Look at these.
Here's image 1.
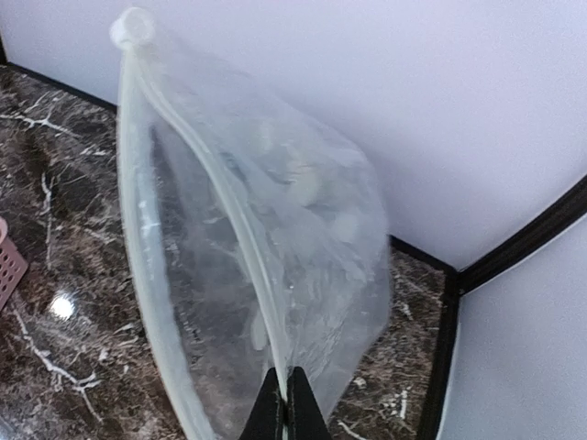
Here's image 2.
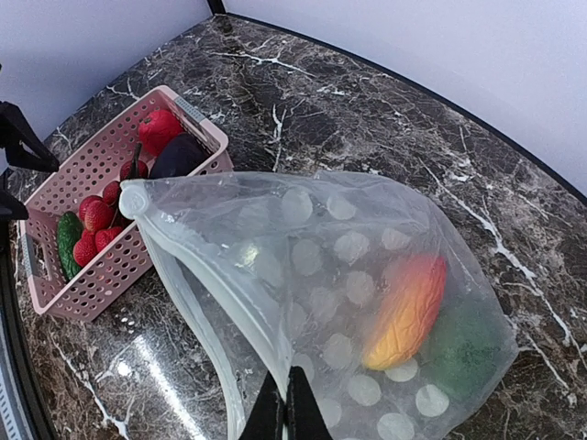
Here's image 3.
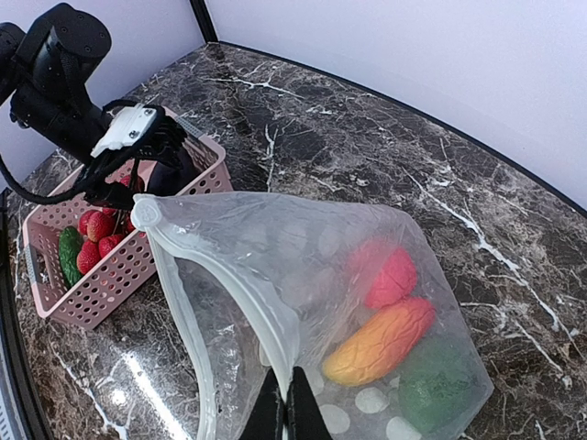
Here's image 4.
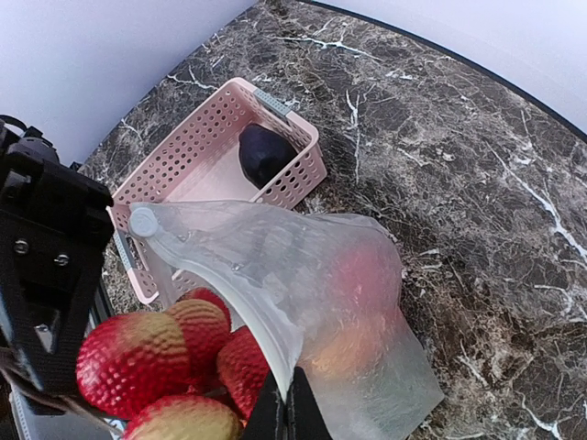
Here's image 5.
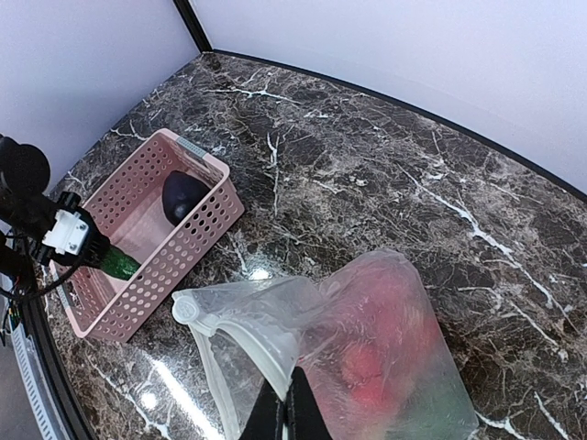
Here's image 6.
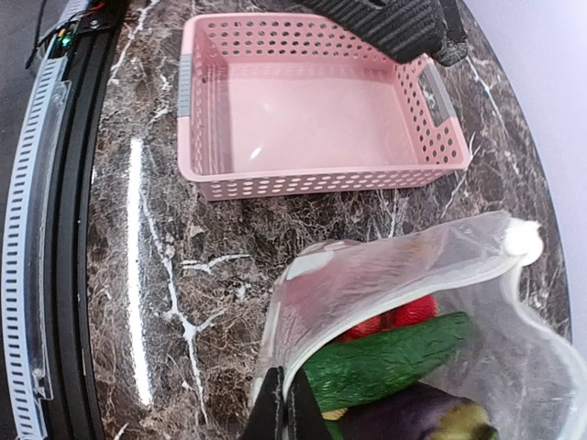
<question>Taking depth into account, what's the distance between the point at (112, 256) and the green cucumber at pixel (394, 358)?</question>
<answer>Roughly 0.284m</answer>
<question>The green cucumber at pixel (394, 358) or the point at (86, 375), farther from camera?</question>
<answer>The point at (86, 375)</answer>
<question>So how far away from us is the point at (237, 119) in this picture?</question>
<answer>Roughly 0.356m</answer>
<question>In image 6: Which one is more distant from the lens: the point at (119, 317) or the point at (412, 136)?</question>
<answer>The point at (412, 136)</answer>
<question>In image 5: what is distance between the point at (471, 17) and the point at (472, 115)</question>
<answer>Roughly 0.159m</answer>
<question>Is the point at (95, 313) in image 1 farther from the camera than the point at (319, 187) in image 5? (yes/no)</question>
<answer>No</answer>
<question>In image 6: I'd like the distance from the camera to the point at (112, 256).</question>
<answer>Roughly 0.298m</answer>
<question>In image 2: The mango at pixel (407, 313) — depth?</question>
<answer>Roughly 0.234m</answer>
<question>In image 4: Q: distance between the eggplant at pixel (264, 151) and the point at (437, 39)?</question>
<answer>Roughly 0.380m</answer>
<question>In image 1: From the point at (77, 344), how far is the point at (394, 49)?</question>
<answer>Roughly 0.484m</answer>
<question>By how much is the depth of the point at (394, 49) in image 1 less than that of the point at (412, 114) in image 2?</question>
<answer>0.097m</answer>
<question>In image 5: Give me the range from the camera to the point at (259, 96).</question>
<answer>Roughly 0.592m</answer>
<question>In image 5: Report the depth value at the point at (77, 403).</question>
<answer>Roughly 0.352m</answer>
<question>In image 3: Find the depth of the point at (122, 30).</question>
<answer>Roughly 0.627m</answer>
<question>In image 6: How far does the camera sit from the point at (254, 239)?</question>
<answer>Roughly 0.326m</answer>
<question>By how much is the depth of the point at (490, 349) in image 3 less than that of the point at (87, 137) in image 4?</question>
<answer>0.455m</answer>
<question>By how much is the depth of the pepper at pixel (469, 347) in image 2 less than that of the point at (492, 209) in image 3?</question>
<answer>0.086m</answer>
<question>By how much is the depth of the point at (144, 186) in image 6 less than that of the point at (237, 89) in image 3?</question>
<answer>0.257m</answer>
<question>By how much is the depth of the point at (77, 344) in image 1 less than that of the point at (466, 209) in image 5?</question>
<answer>0.075m</answer>
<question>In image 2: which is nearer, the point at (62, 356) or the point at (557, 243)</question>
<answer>The point at (557, 243)</answer>
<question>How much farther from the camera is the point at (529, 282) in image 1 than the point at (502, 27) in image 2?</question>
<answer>0.091m</answer>
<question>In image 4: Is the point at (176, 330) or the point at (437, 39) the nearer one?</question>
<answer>The point at (176, 330)</answer>
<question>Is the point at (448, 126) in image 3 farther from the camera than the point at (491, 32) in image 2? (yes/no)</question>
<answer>Yes</answer>
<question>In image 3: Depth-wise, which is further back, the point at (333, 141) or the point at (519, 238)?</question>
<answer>The point at (333, 141)</answer>
